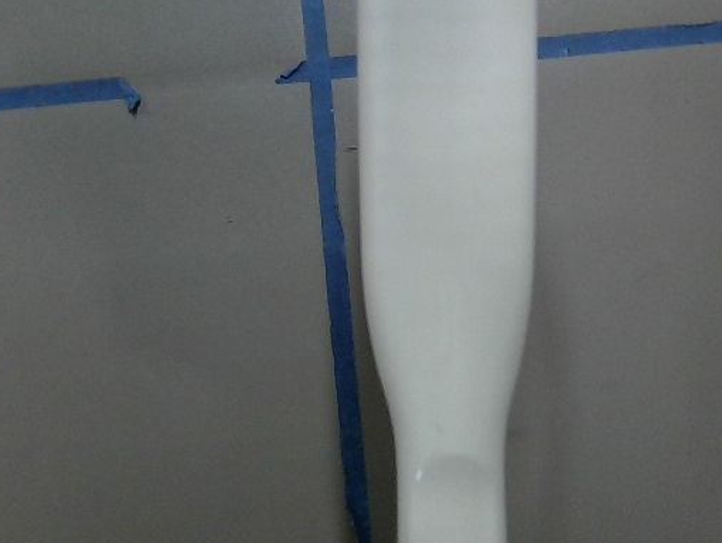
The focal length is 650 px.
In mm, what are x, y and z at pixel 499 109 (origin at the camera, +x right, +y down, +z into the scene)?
(28, -32, 130)

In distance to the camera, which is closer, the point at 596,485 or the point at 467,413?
the point at 467,413

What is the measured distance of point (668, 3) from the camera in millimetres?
297

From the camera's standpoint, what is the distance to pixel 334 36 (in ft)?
0.985

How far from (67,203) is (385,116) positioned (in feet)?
0.708

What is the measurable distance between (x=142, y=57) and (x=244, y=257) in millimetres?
103

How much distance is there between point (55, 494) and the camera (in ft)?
0.965

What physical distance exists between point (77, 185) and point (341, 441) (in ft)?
0.543

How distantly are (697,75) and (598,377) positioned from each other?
0.480 ft

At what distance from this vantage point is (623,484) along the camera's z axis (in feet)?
0.940

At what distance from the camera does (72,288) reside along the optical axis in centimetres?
29.9

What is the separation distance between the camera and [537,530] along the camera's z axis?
0.286 metres

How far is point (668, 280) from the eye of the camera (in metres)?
0.291

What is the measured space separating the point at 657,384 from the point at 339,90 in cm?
19.6

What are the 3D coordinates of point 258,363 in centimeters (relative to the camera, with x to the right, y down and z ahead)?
(-4.6, 4.1, 29.5)

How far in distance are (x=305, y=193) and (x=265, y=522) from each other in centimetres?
14.7

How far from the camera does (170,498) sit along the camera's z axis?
29.3 cm

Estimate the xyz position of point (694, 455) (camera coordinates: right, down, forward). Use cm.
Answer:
(14.9, 8.2, 28.7)

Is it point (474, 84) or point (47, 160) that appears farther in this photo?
point (47, 160)

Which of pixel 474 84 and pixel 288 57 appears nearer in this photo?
pixel 474 84

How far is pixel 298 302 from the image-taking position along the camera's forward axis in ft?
0.969
